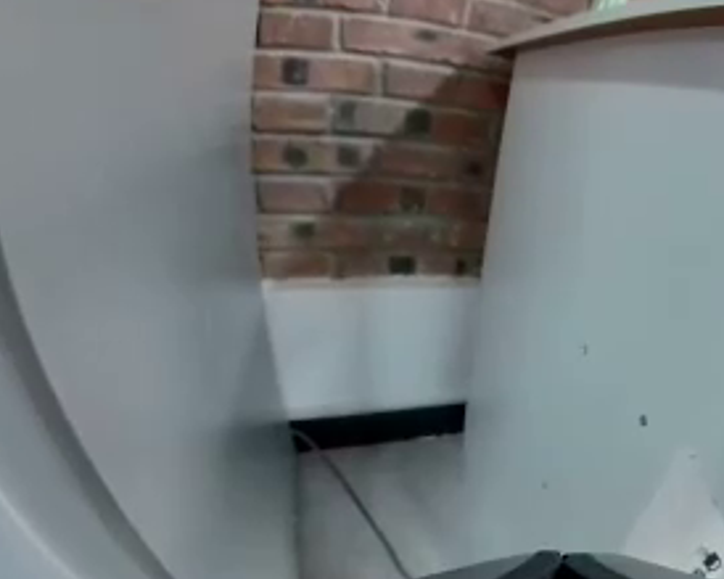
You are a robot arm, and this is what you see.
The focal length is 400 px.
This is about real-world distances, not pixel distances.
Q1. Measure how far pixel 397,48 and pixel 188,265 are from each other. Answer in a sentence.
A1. The segment joining pixel 397,48 and pixel 188,265 has a length of 0.444 meters.

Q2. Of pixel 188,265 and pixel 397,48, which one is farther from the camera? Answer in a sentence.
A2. Comparing pixel 188,265 and pixel 397,48, the more distant object is pixel 397,48.

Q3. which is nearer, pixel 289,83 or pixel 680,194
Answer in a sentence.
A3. Comparing pixel 289,83 and pixel 680,194, the smaller distance from the camera belongs to pixel 680,194.

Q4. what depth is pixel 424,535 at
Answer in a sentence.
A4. The distance from the camera to pixel 424,535 comes out to 0.665 meters.

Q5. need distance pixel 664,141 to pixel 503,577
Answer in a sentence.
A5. Measured point to point, pixel 664,141 and pixel 503,577 are 0.267 meters apart.

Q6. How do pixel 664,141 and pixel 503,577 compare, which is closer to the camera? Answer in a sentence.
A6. In the comparison between pixel 664,141 and pixel 503,577, the closer to the camera is pixel 503,577.

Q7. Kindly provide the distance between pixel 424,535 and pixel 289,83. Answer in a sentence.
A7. The distance from pixel 424,535 to pixel 289,83 is 0.773 meters.

